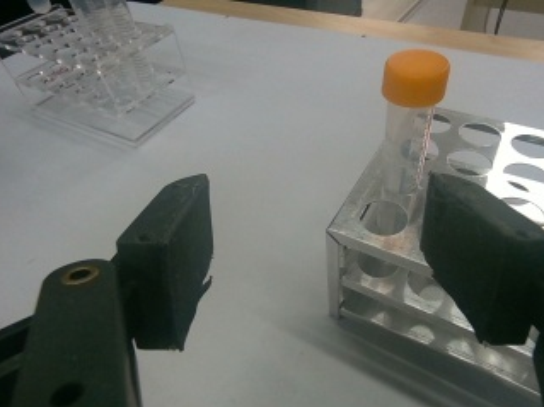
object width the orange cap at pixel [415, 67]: 2.0 cm
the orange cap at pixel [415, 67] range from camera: 11.9 cm
